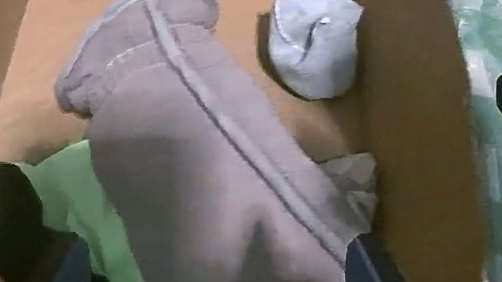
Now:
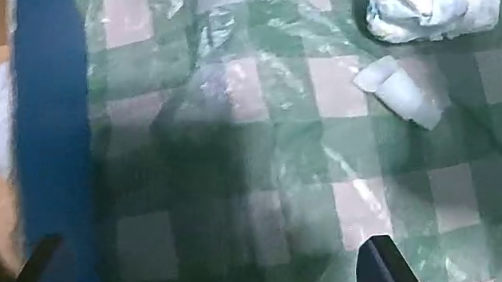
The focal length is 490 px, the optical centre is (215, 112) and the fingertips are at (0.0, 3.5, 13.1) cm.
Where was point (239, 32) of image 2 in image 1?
[474, 31]
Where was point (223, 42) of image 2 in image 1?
[465, 34]
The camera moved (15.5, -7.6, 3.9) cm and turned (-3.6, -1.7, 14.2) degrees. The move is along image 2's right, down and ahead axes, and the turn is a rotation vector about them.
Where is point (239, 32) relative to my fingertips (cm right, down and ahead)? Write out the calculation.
Same point in image 1: (474, 31)
Lens distortion: too large to triangulate
Depth by eye ≈ 25.2 cm
Right of the camera = (x - centre x) · depth / focal length = (239 - 215) · 25.2 / 490 = 1.2 cm
Down from the camera = (y - centre y) · depth / focal length = (32 - 112) · 25.2 / 490 = -4.1 cm
From the fingertips = (right, down, depth) - fingertips = (1.2, -4.1, 25.2) - (0.0, 3.5, 13.1) = (1.2, -7.6, 12.1) cm
Between the fingers? no
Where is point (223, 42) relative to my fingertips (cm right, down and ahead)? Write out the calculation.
Same point in image 1: (465, 34)
Lens distortion: too large to triangulate
Depth by eye ≈ 25.0 cm
Right of the camera = (x - centre x) · depth / focal length = (223 - 215) · 25.0 / 490 = 0.4 cm
Down from the camera = (y - centre y) · depth / focal length = (42 - 112) · 25.0 / 490 = -3.6 cm
From the fingertips = (right, down, depth) - fingertips = (0.4, -3.6, 25.0) - (0.0, 3.5, 13.1) = (0.4, -7.1, 11.9) cm
Between the fingers? no
